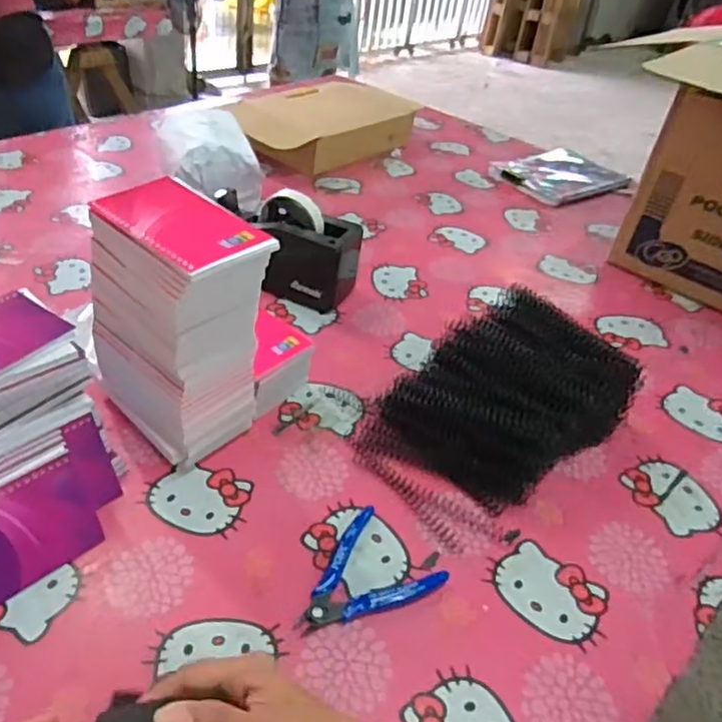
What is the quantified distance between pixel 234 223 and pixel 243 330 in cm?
8.8

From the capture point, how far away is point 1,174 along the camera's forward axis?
3.201 ft

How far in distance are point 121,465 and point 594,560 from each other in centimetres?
41.4

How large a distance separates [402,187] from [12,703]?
92.1cm

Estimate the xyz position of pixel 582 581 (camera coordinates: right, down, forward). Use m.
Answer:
(0.174, 0.177, 0.544)

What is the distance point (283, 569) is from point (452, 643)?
135 millimetres

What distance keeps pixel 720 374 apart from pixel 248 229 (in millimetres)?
597

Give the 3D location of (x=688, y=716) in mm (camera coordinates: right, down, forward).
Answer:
(623, 687, 1345)

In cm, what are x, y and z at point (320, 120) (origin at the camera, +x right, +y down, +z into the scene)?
(-7.2, -41.5, 108.4)

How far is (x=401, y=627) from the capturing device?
0.487 meters

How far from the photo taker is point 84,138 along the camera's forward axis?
1103mm

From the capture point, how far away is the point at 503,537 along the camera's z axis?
0.564 metres

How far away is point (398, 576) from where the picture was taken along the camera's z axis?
20.45 inches

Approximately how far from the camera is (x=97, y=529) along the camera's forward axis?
1.620 feet

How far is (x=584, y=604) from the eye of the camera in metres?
0.530

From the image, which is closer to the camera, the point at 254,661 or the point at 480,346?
the point at 254,661

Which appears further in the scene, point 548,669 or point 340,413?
point 340,413

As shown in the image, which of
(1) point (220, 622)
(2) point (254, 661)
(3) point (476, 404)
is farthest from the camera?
(3) point (476, 404)

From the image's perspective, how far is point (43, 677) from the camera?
411 millimetres

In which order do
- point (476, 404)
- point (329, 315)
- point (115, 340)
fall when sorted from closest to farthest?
point (115, 340), point (476, 404), point (329, 315)

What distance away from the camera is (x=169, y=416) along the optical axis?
0.518 meters

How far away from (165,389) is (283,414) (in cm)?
15.5

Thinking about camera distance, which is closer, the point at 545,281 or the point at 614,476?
the point at 614,476
